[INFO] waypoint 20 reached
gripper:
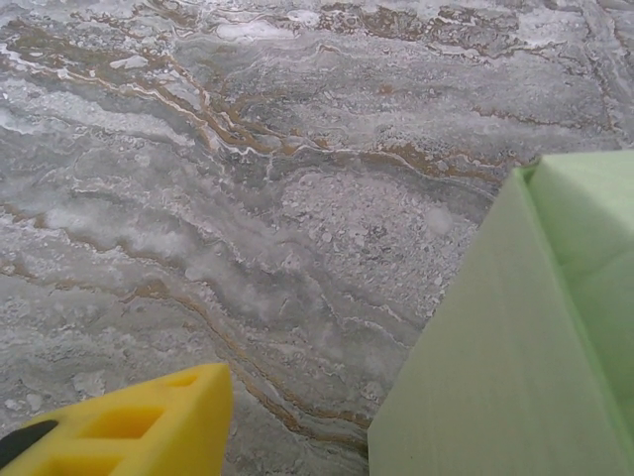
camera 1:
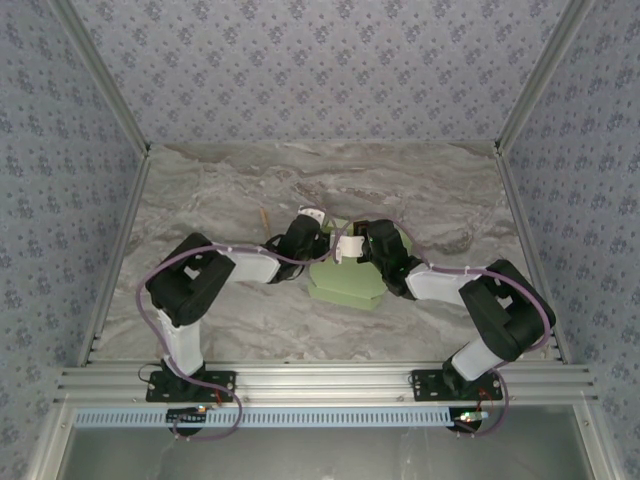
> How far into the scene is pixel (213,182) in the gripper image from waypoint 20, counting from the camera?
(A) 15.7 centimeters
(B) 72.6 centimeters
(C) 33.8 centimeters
(A)
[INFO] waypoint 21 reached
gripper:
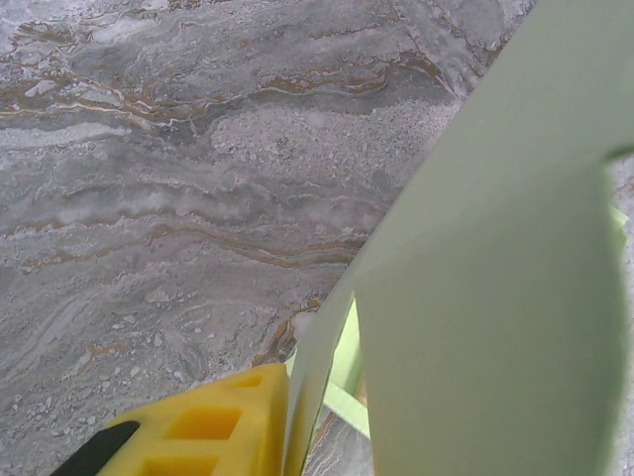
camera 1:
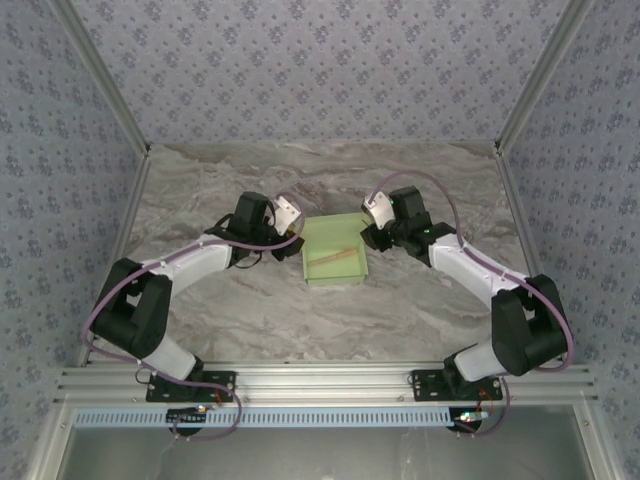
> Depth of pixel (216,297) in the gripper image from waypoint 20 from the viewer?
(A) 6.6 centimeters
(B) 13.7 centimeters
(B)
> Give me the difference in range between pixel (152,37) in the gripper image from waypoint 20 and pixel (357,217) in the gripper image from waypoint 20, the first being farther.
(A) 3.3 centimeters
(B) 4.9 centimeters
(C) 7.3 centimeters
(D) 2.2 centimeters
(A)
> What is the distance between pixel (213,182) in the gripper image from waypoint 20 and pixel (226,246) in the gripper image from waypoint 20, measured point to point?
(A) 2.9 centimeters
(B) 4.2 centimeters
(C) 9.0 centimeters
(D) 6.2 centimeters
(A)
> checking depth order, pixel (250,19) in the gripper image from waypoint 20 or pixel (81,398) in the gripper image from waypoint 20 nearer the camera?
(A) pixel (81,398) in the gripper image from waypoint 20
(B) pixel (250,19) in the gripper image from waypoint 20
(A)
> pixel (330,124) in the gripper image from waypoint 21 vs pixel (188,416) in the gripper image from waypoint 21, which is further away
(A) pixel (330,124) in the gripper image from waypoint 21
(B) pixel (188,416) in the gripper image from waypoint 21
(A)
